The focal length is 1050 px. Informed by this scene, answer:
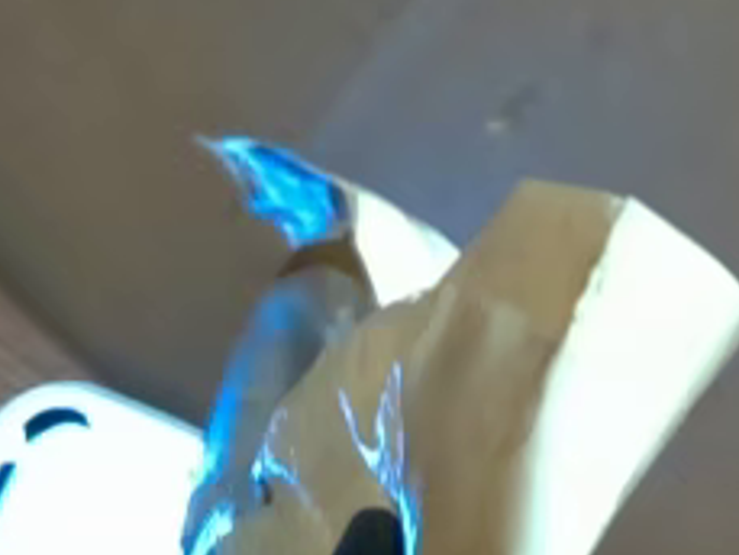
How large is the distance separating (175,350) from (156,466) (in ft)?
0.349

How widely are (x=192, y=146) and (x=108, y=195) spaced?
55mm

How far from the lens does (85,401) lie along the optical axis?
33.1 cm

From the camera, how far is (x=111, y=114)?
39.2 cm

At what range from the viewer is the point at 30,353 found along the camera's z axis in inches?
17.07

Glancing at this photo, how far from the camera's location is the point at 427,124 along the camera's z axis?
31.7 cm

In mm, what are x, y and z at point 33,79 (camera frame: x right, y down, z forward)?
(-127, -76, 407)

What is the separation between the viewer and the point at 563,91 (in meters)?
0.287

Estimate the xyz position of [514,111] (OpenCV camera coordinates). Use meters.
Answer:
(0.042, -0.048, 0.299)

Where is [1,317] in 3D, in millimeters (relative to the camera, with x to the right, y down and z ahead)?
(-145, 15, 436)

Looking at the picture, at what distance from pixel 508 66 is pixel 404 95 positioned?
0.037 m

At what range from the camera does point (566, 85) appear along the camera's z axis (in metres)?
0.285

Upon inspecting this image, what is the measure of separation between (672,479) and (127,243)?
0.224 m

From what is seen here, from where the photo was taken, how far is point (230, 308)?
0.405 meters

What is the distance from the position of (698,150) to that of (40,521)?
21.4 centimetres

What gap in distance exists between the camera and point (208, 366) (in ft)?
1.409

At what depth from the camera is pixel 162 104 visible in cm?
37.5

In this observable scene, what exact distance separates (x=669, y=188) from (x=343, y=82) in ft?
0.354
